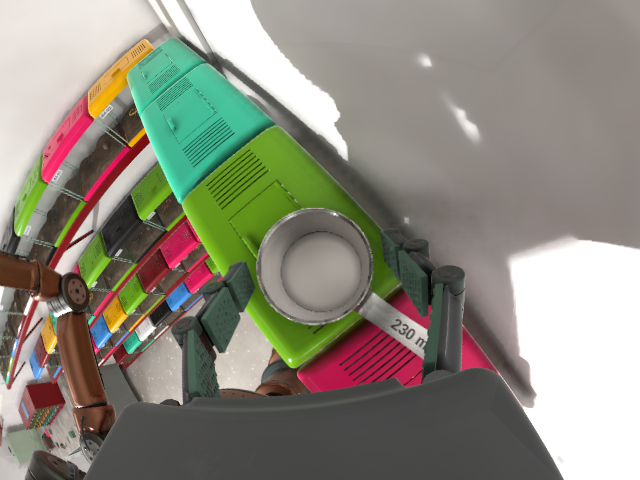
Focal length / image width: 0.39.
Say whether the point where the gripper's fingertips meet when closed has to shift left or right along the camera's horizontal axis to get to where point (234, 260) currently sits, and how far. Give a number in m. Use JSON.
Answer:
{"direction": "left", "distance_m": 0.077}

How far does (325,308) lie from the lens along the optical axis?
0.208m

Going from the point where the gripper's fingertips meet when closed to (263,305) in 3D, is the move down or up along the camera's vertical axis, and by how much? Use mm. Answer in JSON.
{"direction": "down", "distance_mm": 39}

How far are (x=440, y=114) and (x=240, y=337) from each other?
206.7 cm

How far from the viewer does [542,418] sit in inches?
6.64

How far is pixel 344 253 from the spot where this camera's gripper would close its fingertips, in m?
0.054

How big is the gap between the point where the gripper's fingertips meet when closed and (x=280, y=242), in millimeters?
45

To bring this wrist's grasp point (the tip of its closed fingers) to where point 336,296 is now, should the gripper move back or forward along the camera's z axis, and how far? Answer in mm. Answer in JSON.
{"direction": "forward", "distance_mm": 40}

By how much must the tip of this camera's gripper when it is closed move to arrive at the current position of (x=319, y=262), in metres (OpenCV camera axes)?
(0.003, -0.001, 0.048)

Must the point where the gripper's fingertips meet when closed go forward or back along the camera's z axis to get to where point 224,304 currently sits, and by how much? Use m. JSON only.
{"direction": "back", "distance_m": 0.034}

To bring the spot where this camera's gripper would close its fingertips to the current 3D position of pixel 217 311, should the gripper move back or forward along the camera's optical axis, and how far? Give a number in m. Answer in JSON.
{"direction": "back", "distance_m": 0.045}

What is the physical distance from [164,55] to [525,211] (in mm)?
601

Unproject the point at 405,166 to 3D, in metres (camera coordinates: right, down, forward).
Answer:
(0.056, -0.048, 0.154)

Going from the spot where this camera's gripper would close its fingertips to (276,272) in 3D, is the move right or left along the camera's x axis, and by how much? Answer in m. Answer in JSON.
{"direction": "left", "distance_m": 0.033}

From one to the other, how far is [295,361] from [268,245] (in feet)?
0.354

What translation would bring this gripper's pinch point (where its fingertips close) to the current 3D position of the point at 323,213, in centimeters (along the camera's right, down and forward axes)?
(0.6, -3.9, 0.9)

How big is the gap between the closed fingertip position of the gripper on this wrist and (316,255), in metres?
0.050

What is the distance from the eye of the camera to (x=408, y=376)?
18.9cm

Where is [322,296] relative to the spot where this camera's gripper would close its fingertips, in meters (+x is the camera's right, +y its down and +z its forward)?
(0.006, 0.028, 0.042)

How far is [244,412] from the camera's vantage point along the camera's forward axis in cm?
4.2
